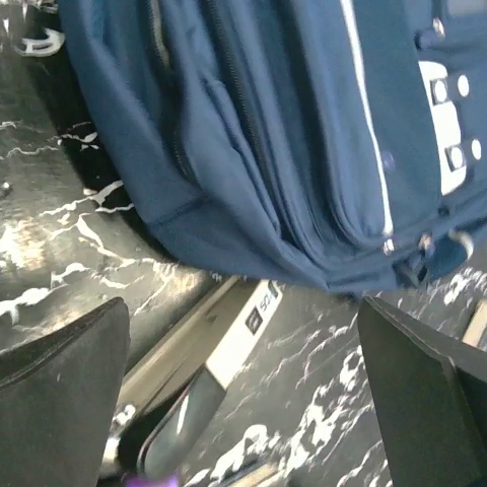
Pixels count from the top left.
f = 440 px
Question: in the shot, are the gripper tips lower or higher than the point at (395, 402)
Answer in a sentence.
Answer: In the shot, the gripper tips appear higher than the point at (395, 402).

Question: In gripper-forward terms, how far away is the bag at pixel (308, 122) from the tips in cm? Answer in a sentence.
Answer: Along where the gripper points, the separation between its tips and the bag at pixel (308, 122) is 12.9 centimetres.

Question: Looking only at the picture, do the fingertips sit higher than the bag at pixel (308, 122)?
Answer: No.

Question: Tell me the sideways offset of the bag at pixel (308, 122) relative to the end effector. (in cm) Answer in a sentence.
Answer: Measured left/right from the fingertips, the bag at pixel (308, 122) sits 4.2 centimetres to the right.

